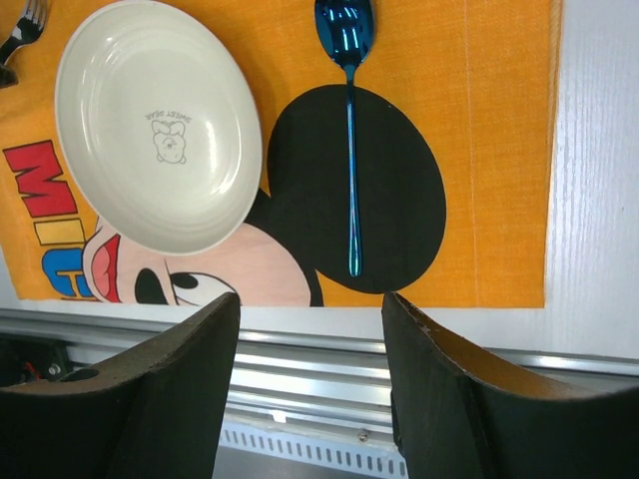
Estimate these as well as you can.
What's the camera's distance to the spoon handle seen at (353,212)? Answer in a sentence.
Answer:
The estimated depth of the spoon handle seen at (353,212) from the camera is 30.4 cm.
What's the camera's distance to the blue spoon seen at (344,24)? Answer in a sentence.
Answer:
The estimated depth of the blue spoon seen at (344,24) from the camera is 23.9 cm.
What's the camera's distance to the plate seen at (158,122)? Answer in a sentence.
Answer:
The estimated depth of the plate seen at (158,122) from the camera is 33.0 cm.
How much do the fingers need to go left or right to get in line with the blue spoon seen at (344,24)? Answer in a sentence.
Answer:
The TCP must translate sideways to align with the blue spoon seen at (344,24), by 2.0 cm to the right.
left/right distance from the fingertips to the spoon handle seen at (353,212)
Answer in a sentence.
Answer:
To line the gripper up with the spoon handle seen at (353,212), it needs to move 3.1 cm to the right.
The plate seen at (158,122) - right of the hand or not?
Answer:
no
